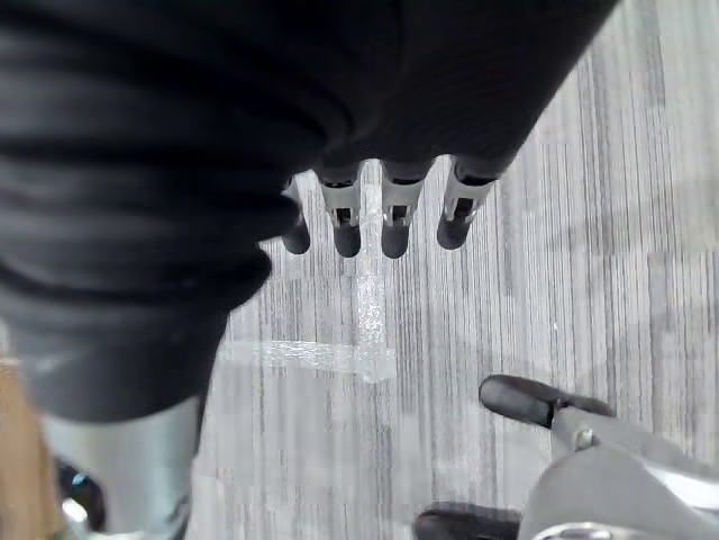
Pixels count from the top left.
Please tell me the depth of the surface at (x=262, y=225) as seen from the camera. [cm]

The depth is 6.2 cm.

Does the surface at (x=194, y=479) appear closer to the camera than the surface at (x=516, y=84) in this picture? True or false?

false

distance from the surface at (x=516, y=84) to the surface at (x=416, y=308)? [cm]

56.0 cm or so.

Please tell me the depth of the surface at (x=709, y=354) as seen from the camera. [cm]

47.9 cm or so.

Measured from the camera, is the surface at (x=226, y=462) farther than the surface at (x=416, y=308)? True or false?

true

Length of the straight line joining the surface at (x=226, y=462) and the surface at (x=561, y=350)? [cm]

Looks like 76.4 cm.

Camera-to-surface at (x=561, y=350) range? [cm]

Close to 53.6 cm.

